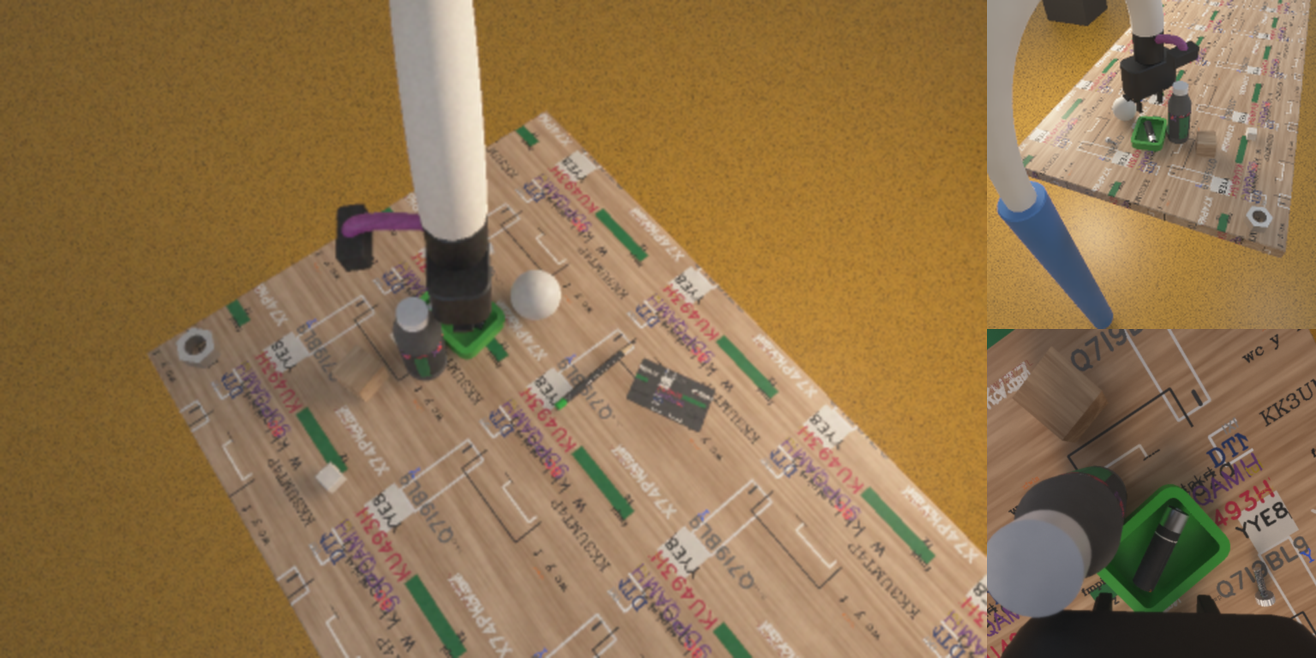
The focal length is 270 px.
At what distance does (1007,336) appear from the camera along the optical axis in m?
0.19

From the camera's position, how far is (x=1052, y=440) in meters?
0.20

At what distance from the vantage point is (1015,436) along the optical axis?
19.8cm

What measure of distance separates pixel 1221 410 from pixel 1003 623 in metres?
0.25

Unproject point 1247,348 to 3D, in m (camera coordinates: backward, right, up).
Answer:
(-0.200, 0.070, 0.105)

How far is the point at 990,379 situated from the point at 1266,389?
0.672ft

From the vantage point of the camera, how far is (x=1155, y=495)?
196mm

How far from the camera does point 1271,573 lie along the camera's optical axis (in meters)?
0.23

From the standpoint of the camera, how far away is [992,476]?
0.20 meters

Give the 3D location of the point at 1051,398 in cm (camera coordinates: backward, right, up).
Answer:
(-15.9, -6.1, 5.8)

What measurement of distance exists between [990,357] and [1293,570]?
0.947ft

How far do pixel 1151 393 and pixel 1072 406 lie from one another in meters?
0.07

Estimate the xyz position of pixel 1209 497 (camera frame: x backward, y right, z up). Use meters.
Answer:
(-0.215, 0.045, -0.003)

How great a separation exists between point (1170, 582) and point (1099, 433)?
130mm

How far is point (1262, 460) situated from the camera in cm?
21.3

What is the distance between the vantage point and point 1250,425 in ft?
0.69

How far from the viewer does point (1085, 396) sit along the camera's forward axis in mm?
160
